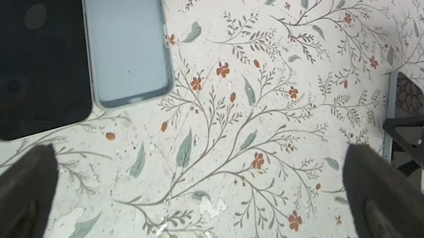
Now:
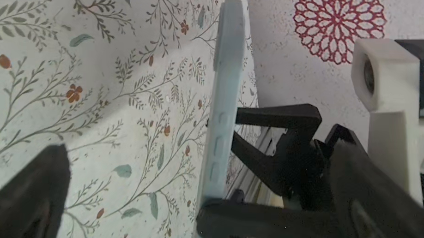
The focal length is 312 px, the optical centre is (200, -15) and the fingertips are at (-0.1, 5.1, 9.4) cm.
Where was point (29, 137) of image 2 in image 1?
[271, 111]
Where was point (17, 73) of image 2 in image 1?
[262, 71]
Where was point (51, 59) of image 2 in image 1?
[278, 67]
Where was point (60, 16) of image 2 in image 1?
[281, 41]
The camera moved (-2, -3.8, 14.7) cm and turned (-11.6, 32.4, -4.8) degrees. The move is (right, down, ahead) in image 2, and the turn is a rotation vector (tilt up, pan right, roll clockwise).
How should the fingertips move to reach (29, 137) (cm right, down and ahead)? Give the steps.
In image 1: (271, 111)
Lens distortion: small
Without the rotation = (271, 111) rotated by (11.6, -32.4, 4.8) degrees = (81, 42)
Disparity in y = 42 - 137 = -95 px
Pixels from centre = 42 - (-15) = 57 px
Depth = (focal length * move down - pixels from centre * move ahead) / disparity = (312 * (-3.8) - 57 * 14.7) / (-95) = (-1185.6 - 837.9) / (-95) = -2023.5 / (-95) = 21.3 cm
Right of the camera ~ -11.6 cm
Down from the camera ~ 9.8 cm
Offset = (right, down, depth) - fingertips = (-11.6, 9.8, 21.3) - (-0.1, 5.1, 9.4) = (-11.5, 4.7, 11.9) cm
Between the fingers? no
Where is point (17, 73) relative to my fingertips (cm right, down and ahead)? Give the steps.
In image 1: (262, 71)
Lens distortion: small
Without the rotation = (262, 71) rotated by (11.6, -32.4, 4.8) degrees = (75, 4)
Disparity in y = 4 - 73 = -69 px
Pixels from centre = 4 - (-15) = 19 px
Depth = (focal length * move down - pixels from centre * move ahead) / disparity = (312 * (-3.8) - 19 * 14.7) / (-69) = (-1185.6 - 279.3) / (-69) = -1464.9 / (-69) = 21.2 cm
Right of the camera ~ -12.4 cm
Down from the camera ~ 5.6 cm
Offset = (right, down, depth) - fingertips = (-12.4, 5.6, 21.2) - (-0.1, 5.1, 9.4) = (-12.3, 0.5, 11.8) cm
Between the fingers? no
